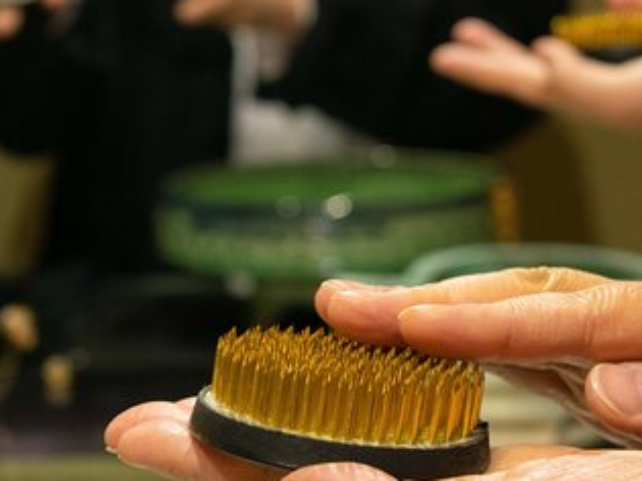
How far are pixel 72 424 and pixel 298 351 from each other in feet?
1.47

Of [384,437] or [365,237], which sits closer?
[384,437]

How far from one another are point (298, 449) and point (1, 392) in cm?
57

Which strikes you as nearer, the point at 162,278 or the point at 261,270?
the point at 261,270

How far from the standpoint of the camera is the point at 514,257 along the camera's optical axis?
36.0 inches

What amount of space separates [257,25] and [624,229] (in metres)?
0.56

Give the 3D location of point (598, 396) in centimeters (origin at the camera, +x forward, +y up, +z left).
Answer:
(43, -5, -8)

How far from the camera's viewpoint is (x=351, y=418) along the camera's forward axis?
0.45 m

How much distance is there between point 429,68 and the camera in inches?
55.2

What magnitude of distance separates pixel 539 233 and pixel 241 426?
1273 millimetres

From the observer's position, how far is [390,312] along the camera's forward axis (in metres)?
0.46

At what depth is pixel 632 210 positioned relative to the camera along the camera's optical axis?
64.2 inches

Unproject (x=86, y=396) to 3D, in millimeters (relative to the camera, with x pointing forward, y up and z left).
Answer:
(951, -100, 151)

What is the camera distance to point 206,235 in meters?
1.03

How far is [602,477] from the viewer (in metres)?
0.40

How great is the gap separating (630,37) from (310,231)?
25 centimetres

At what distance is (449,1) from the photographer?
4.64ft

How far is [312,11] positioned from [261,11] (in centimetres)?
8

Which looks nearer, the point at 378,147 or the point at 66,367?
the point at 66,367

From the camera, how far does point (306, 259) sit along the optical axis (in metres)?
0.99

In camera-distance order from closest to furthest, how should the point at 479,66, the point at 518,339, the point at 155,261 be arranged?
1. the point at 518,339
2. the point at 479,66
3. the point at 155,261

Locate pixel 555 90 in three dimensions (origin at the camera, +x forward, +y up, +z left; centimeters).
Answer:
(95, 10, -15)

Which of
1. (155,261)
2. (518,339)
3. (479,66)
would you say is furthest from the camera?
(155,261)
